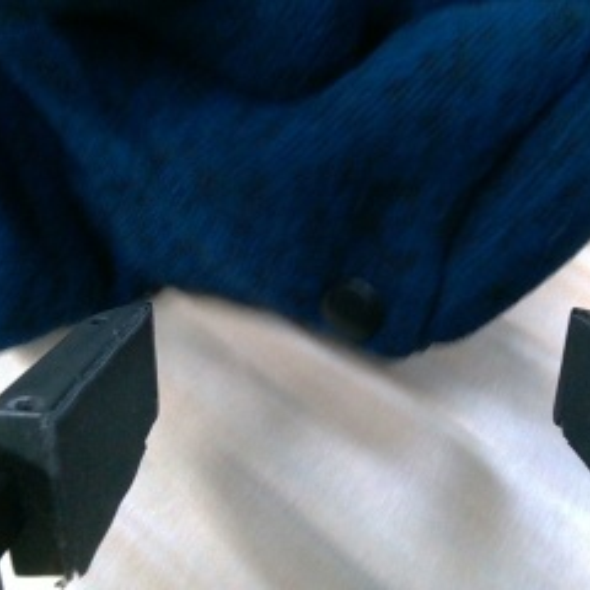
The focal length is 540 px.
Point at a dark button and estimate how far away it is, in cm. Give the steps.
Pixel: (352, 306)
Opposite edges: (331, 287), (375, 331)
Size in the image = sqrt((375 - 331)^2 + (331 - 287)^2) = 62 px
Actual size: about 1.2 cm
Distance from the camera = focal length * actual size / size in the image = 540 * 1.2 / 62 = 10.5 cm
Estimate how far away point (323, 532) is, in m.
0.11
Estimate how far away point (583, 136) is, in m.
0.08
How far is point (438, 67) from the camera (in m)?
0.08
